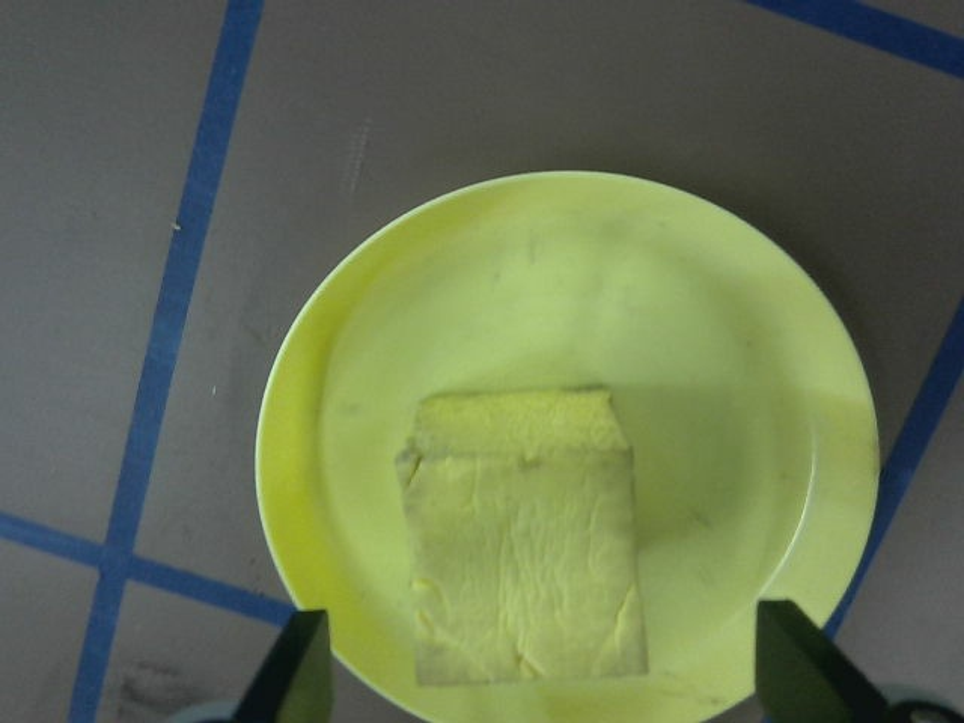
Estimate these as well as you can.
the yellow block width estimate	5 centimeters
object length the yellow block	8 centimeters
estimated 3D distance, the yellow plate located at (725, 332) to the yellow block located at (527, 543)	9 centimeters
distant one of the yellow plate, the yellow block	The yellow plate
